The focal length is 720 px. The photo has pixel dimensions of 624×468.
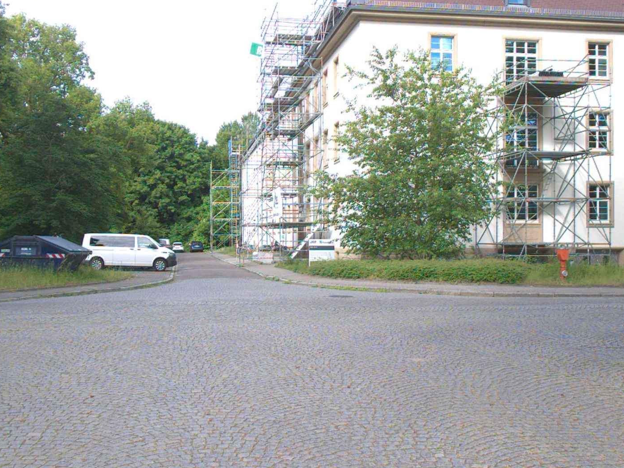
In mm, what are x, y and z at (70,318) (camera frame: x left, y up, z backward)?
(4873, -1628, -14401)

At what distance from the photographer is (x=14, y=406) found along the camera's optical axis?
678 cm

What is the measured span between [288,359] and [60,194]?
48.8 meters

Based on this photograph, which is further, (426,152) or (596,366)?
(426,152)

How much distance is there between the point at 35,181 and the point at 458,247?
118 ft

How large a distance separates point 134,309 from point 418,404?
10.7 meters

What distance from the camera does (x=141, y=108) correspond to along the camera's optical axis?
68442 millimetres

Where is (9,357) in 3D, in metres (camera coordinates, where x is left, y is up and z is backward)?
(4.09, -1.59, -9.62)

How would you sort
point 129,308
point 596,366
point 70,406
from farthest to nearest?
point 129,308
point 596,366
point 70,406

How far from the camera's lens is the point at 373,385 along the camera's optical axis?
778cm

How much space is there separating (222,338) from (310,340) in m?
1.39

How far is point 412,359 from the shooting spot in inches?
378

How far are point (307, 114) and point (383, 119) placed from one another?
21.1m

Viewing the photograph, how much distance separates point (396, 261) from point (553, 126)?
13.6m

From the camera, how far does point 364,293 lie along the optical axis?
72.2 ft

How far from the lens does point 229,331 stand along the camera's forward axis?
12264 millimetres

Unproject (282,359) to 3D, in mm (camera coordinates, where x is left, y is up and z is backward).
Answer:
(396, -1581, -9536)

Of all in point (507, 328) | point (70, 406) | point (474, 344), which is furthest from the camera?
point (507, 328)

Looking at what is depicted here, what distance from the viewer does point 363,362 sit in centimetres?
924

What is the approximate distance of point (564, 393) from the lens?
7.55m

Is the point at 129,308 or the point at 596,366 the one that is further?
the point at 129,308

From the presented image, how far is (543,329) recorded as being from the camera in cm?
1258
